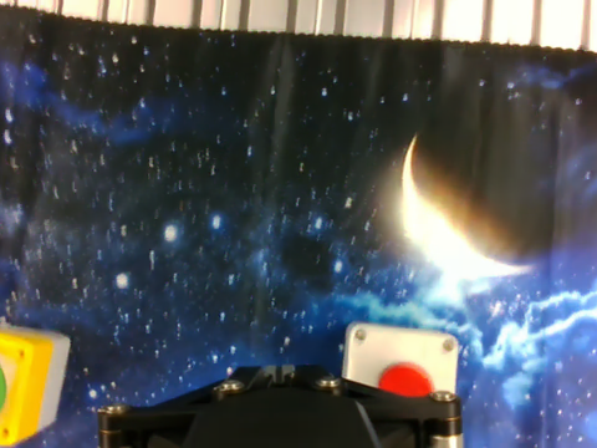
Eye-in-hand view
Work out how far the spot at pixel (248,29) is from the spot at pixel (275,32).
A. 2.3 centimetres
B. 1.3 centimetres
A.
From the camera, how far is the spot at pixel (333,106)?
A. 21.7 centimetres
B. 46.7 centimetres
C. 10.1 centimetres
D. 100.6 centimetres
B.
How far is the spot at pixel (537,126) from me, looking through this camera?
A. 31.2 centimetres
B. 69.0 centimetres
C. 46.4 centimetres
C.
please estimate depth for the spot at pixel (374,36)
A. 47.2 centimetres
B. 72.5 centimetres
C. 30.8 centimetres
A.
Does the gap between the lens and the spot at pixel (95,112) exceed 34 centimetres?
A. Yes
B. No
A.
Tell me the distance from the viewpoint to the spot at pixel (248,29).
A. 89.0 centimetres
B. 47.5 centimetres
B.
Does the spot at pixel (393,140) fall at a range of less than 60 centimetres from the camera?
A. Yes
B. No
A.
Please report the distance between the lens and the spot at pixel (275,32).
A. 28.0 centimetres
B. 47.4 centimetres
B.
